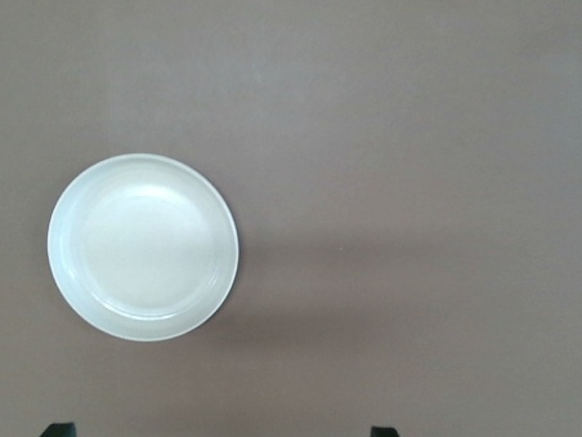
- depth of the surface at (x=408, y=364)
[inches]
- approximately 22.1 inches
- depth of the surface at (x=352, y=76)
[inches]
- approximately 20.6 inches
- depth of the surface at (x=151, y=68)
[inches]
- approximately 20.1 inches
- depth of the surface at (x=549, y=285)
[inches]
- approximately 22.1 inches
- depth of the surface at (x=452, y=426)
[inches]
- approximately 22.5 inches
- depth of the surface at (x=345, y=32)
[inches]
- approximately 20.4 inches
